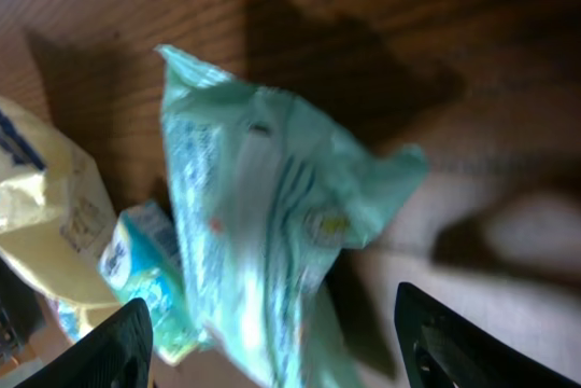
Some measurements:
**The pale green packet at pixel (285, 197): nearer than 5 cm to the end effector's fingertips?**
yes

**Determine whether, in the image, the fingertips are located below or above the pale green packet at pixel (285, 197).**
below

